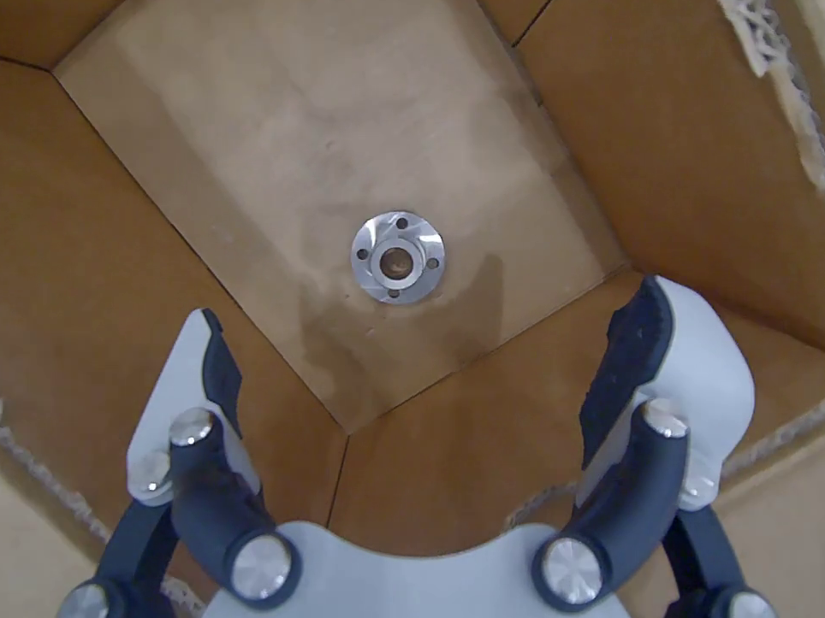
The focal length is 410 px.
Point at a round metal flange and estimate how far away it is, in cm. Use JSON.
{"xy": [396, 255], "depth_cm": 24.0}
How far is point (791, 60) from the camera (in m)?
0.086
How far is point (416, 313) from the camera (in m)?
0.257
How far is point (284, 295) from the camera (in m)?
0.253
